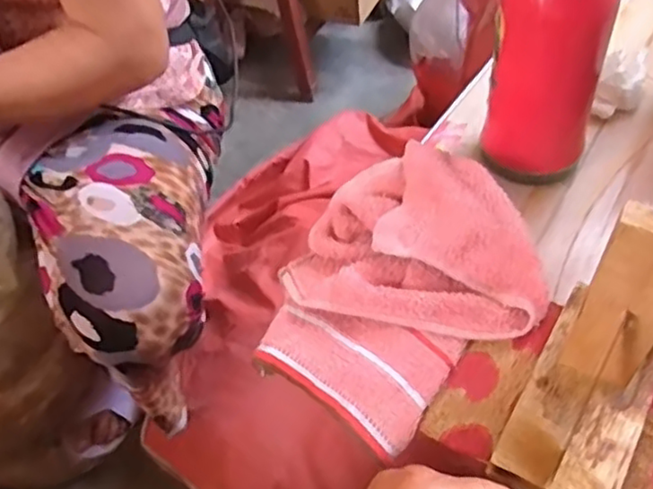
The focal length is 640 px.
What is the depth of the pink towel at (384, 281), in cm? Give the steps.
Edge pixels: (493, 177), (291, 378)
True span ≈ 19.8 cm
Apparent span = √((493 − 291)² + (378 − 177)²) = 285 px
Depth = focal length × true span / apparent span = 640 × 19.8 / 285 = 44.5 cm
